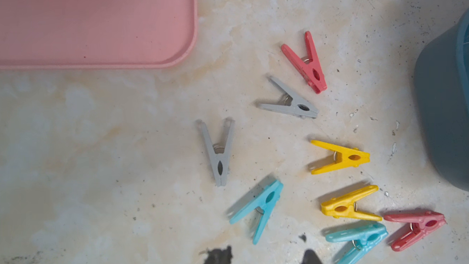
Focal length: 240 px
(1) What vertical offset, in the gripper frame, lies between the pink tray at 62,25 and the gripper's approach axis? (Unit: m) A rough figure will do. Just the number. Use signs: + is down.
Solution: -0.06
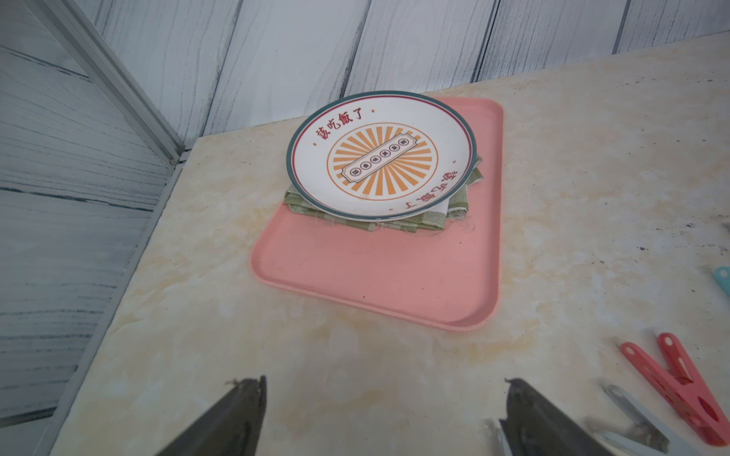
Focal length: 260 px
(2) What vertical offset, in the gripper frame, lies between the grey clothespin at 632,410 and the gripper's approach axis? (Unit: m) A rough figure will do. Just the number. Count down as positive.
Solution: 0.06
